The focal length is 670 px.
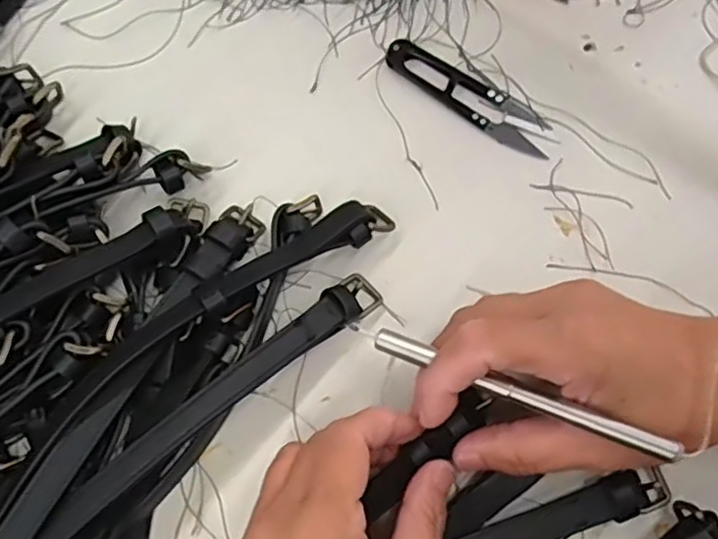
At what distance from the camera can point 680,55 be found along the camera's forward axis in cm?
35.7

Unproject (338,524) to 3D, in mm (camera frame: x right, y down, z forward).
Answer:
(-7, 91, 236)

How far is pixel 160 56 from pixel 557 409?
28.5 centimetres

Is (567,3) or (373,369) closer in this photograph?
(373,369)

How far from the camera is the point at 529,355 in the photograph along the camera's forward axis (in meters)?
0.25

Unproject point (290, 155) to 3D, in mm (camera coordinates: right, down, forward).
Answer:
(-37, -62, 361)

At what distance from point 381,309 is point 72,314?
0.15 metres

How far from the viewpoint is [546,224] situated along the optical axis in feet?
1.13

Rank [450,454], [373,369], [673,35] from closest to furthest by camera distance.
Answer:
[450,454]
[373,369]
[673,35]

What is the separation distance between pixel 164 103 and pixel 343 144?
10.4cm

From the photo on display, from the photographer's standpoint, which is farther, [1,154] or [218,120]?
[218,120]

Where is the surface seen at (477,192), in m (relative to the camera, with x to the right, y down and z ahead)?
(0.062, -0.040, 0.349)

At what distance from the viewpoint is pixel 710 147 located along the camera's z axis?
34.1 cm

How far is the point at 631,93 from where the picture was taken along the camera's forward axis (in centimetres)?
34.9

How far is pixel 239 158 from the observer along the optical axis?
0.36 metres

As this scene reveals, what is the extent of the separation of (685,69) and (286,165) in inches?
8.51

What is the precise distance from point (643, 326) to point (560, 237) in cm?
9.2

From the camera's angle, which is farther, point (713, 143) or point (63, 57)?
point (63, 57)

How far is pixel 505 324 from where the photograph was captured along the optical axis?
258 millimetres

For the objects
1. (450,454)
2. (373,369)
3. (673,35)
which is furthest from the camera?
(673,35)

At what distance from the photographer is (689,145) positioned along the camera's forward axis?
13.52 inches

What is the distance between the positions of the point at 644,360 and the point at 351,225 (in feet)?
0.48

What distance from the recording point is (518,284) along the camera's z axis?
0.33 metres
